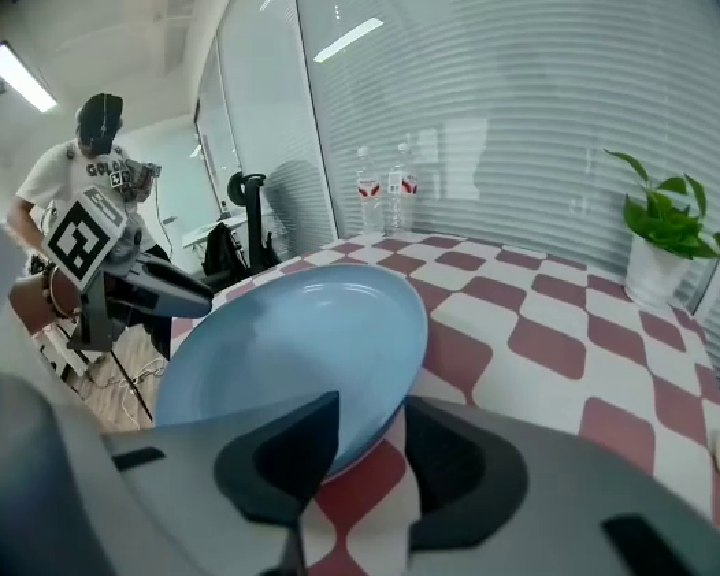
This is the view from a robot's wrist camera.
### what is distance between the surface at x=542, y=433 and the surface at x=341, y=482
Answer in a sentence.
Going straight from the surface at x=542, y=433 to the surface at x=341, y=482 covers 12.6 centimetres.

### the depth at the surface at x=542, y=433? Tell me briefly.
The surface at x=542, y=433 sits 4.4 centimetres from the camera.

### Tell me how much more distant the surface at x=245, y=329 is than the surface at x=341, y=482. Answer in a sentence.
Seen from the camera, the surface at x=245, y=329 lies further off than the surface at x=341, y=482 by about 9.8 centimetres.

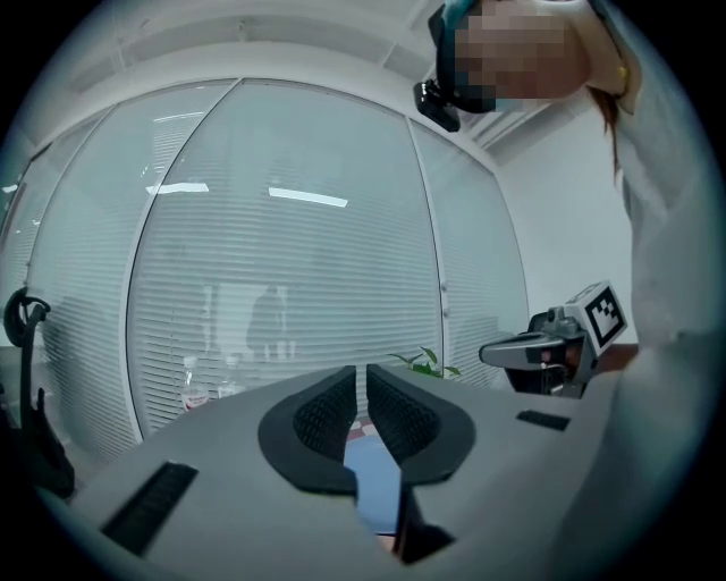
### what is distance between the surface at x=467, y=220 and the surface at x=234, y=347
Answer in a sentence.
Going straight from the surface at x=467, y=220 to the surface at x=234, y=347 covers 120.2 centimetres.

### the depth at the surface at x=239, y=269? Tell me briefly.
The surface at x=239, y=269 sits 41.6 centimetres from the camera.

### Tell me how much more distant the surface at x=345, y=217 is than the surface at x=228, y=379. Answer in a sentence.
Seen from the camera, the surface at x=345, y=217 lies further off than the surface at x=228, y=379 by about 21.8 centimetres.

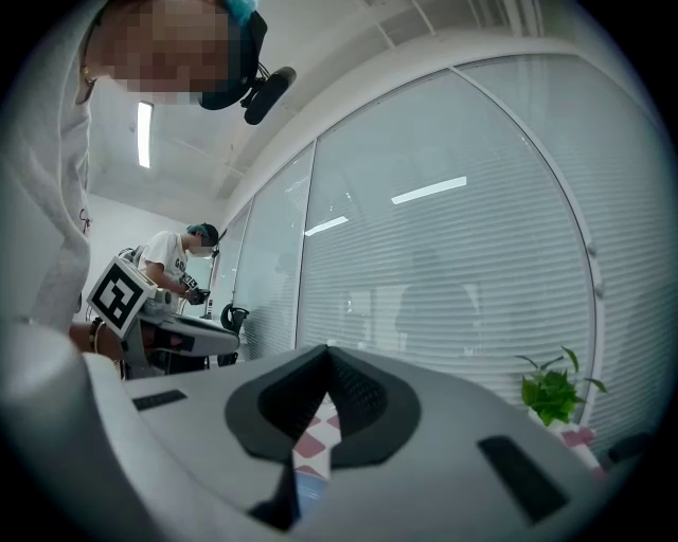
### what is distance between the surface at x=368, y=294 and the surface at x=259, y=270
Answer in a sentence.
Going straight from the surface at x=368, y=294 to the surface at x=259, y=270 covers 92.9 centimetres.

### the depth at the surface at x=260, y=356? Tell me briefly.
The surface at x=260, y=356 sits 95.1 centimetres from the camera.

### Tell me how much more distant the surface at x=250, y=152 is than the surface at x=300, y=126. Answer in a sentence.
Seen from the camera, the surface at x=250, y=152 lies further off than the surface at x=300, y=126 by about 73.8 centimetres.

